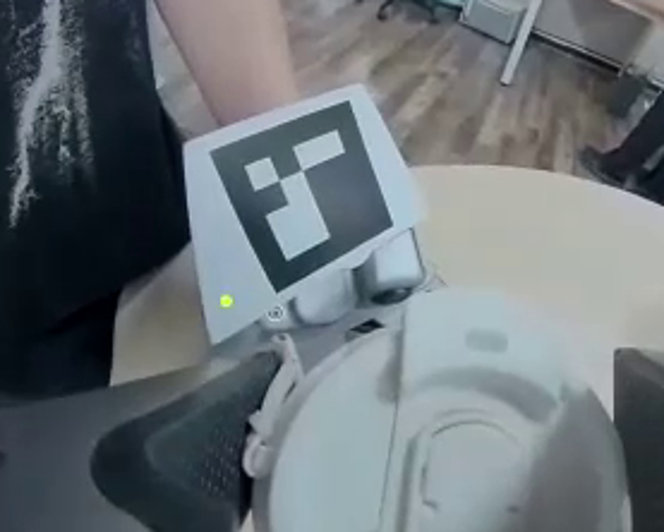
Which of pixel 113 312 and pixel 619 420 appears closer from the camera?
pixel 619 420

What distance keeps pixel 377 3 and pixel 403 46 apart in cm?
77.8

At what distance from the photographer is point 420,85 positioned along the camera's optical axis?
1800 millimetres

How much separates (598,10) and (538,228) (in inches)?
111.38

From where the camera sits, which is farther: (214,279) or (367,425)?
(214,279)

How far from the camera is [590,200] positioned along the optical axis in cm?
36.7

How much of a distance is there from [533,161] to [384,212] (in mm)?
1700

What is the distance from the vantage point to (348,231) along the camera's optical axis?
14.4 centimetres

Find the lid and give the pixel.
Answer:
(437,516)

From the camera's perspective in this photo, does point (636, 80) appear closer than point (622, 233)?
No

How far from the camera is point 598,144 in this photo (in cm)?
155.5

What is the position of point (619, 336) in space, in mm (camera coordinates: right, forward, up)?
(264, 281, -83)

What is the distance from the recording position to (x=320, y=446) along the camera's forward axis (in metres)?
0.077

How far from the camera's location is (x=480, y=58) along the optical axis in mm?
1992

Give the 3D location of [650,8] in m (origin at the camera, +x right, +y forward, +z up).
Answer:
(1.533, 1.025, 1.236)

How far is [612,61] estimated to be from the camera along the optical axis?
1946mm

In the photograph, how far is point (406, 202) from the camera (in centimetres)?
14.9

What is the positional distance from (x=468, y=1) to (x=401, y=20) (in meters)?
0.560
